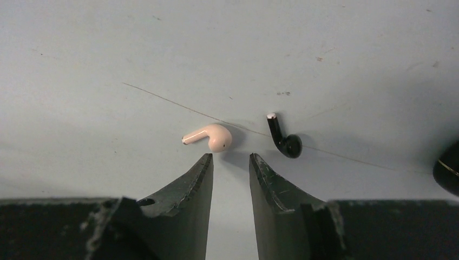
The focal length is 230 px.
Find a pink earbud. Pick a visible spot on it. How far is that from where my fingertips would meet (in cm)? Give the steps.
Where the fingertips would meet: pixel (230, 157), depth ~ 14.9 cm
Pink earbud: pixel (220, 137), depth ~ 14.4 cm
Forward = object depth - fingertip depth = 14.4 - 14.9 = -0.5 cm
Right of the fingertips ~ -0.7 cm
Down from the fingertips ~ -1.3 cm
Distance = sqrt(forward**2 + right**2 + down**2) = sqrt((-0.5)**2 + (-0.7)**2 + (-1.3)**2) = 1.6 cm
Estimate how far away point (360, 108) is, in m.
0.141
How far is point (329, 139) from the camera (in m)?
0.152
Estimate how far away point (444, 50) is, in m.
0.124
